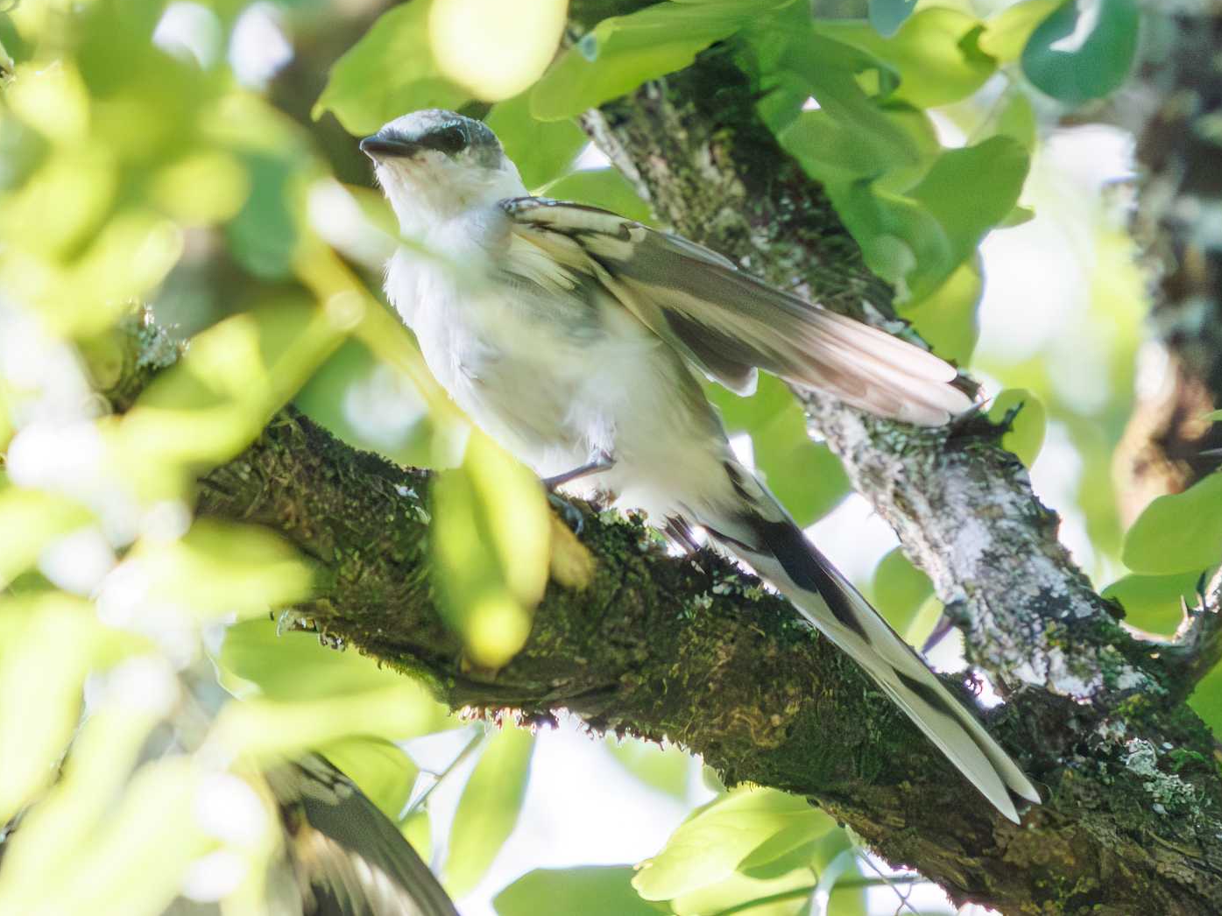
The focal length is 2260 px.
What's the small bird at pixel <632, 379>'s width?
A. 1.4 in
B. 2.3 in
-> B
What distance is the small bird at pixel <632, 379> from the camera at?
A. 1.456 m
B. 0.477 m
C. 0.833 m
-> B
